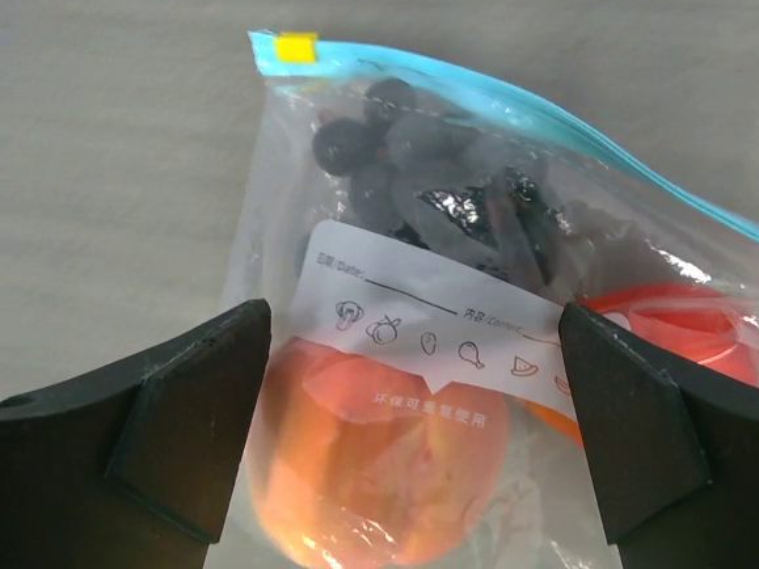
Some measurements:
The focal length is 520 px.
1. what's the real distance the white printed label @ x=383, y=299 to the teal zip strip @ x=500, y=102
7.8 cm.
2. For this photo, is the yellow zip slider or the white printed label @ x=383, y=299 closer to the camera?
The white printed label.
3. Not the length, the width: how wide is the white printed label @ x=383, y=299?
3.1 cm.
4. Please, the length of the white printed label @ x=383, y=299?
7.8 cm.
